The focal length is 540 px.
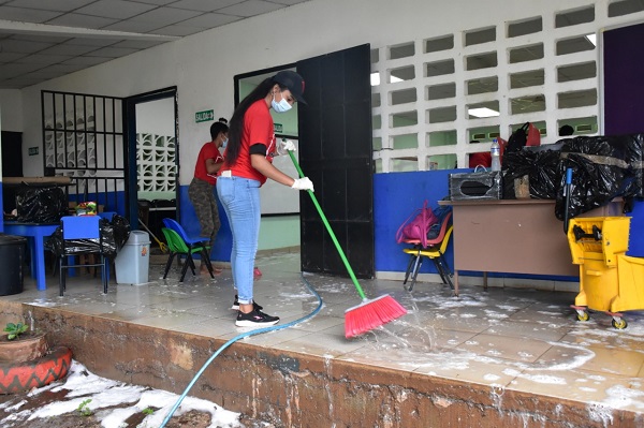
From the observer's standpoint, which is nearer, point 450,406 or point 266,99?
point 450,406

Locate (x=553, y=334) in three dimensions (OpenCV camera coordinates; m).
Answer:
(1.28, 0.66, 2.98)

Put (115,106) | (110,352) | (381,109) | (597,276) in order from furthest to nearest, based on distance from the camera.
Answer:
1. (115,106)
2. (381,109)
3. (110,352)
4. (597,276)

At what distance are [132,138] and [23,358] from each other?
4.69 meters

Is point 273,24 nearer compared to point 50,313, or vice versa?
point 50,313

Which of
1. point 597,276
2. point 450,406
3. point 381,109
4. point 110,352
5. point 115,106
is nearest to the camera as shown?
point 450,406

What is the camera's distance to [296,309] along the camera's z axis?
3.86 metres

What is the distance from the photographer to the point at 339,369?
2582mm

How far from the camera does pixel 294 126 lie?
8.22 meters

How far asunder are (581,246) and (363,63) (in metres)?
2.68

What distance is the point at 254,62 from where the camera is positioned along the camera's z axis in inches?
239

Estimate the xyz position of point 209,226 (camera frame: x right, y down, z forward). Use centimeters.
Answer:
(-122, 14, 587)

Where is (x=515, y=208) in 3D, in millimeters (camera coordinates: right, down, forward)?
(1353, -37, 3764)

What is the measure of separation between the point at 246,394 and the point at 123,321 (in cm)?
114

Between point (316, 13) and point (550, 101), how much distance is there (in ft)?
8.29

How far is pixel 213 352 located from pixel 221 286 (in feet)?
6.27

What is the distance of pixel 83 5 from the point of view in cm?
565

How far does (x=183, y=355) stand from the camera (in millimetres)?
3238

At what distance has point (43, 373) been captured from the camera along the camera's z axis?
3592 millimetres

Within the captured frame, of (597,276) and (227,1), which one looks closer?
(597,276)

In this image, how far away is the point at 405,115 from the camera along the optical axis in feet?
17.5

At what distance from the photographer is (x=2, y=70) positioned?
27.2 ft

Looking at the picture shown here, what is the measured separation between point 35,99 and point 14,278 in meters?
5.50
